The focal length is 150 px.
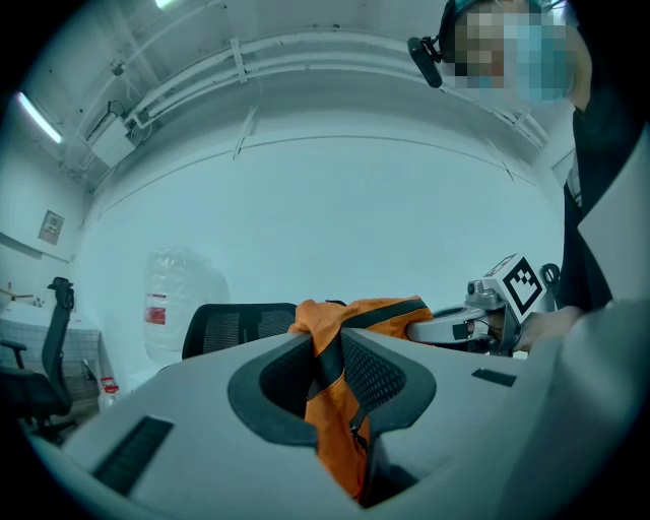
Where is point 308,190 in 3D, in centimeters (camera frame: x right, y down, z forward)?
(-8.8, -34.7, 76.5)

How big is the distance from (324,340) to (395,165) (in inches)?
40.75

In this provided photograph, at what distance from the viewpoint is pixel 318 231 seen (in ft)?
2.301

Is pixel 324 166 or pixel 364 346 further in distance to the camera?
pixel 324 166

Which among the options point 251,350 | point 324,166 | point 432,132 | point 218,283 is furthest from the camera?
point 432,132

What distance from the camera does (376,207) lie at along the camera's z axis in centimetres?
72.8

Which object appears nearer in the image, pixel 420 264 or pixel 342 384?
pixel 342 384

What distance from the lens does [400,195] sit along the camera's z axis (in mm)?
748

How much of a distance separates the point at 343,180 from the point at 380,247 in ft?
1.361

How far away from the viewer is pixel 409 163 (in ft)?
2.677

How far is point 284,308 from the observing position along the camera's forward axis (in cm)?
48.7

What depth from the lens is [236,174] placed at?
824mm

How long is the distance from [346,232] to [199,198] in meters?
0.948

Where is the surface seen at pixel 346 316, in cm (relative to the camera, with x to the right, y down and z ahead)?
(1.8, 4.9, 11.8)

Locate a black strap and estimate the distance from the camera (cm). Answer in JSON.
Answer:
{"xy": [327, 379], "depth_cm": 9.7}

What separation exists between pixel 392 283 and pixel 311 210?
50.8cm

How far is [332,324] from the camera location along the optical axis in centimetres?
10.8

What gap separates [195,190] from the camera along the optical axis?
81.3 centimetres
